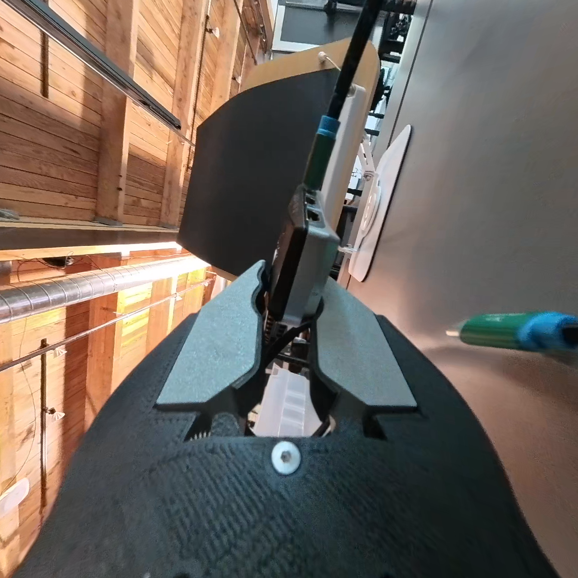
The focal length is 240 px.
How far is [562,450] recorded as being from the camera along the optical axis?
7.6 cm

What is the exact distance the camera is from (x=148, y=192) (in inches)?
145.61

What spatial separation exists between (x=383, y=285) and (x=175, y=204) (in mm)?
4533

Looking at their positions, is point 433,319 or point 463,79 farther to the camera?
point 463,79

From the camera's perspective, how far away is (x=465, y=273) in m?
0.143

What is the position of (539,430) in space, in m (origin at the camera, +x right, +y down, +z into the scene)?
(0.087, 0.049, 0.084)

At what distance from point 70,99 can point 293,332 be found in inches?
142.12

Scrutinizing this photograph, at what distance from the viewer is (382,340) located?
0.082m

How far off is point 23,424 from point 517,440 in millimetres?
4223

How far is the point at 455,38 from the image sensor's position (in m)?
0.254

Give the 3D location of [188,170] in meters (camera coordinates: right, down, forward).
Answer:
(-1.901, -2.243, 4.592)

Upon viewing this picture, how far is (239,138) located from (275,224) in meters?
0.178

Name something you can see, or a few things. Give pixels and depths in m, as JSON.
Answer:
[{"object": "switch", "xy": [308, 250], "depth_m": 0.083}]

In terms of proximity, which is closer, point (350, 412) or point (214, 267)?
point (350, 412)

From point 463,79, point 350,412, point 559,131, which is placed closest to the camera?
point 350,412

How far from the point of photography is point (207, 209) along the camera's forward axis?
47.7 centimetres

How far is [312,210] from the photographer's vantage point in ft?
0.322

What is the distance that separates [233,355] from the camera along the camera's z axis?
77mm
